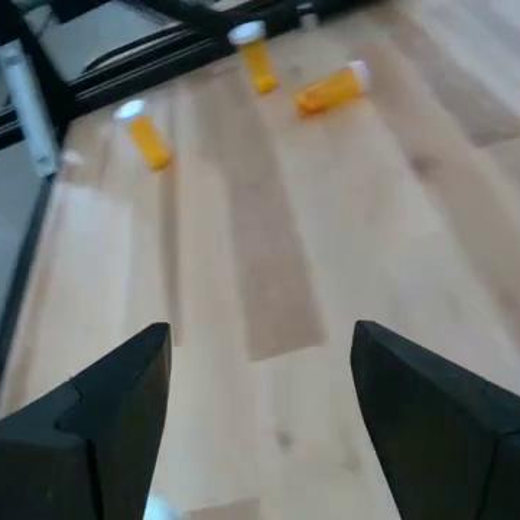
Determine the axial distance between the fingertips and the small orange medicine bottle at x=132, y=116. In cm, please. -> Roughly 33.0 centimetres.
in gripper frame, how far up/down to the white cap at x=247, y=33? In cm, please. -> The up/down move of the end effector in its own frame that lines it up with the white cap at x=247, y=33 is 10.2 centimetres up.
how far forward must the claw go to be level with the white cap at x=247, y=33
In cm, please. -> I'd say 37.8 centimetres.
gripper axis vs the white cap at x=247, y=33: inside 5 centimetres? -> no
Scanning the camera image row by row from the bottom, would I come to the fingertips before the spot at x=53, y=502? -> No.
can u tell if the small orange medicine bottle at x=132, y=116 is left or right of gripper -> Confirmed: left.
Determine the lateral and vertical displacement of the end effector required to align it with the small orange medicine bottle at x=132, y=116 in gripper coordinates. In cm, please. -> Go 8.7 centimetres to the left and 3.2 centimetres up.
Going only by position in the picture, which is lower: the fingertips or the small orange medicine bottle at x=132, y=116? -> The fingertips are lower in the picture.
